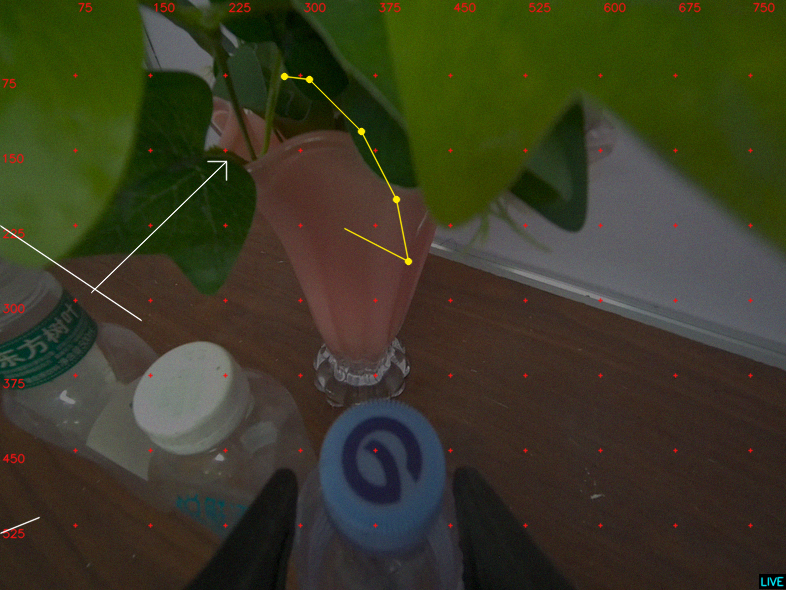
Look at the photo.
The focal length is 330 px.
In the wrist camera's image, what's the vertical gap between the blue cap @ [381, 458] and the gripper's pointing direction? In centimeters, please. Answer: Up: 1.3 centimetres.
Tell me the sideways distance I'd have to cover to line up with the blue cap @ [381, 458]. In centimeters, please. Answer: Right: 0.5 centimetres.
